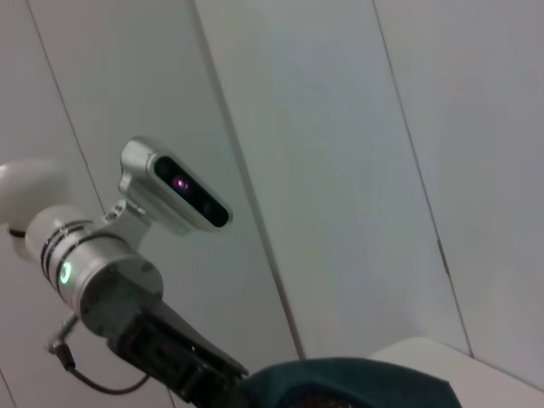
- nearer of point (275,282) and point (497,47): Point (497,47).
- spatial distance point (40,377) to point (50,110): 70 cm.
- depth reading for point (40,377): 141 cm.
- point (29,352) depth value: 140 cm.
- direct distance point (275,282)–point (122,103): 63 cm.
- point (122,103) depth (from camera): 136 cm.
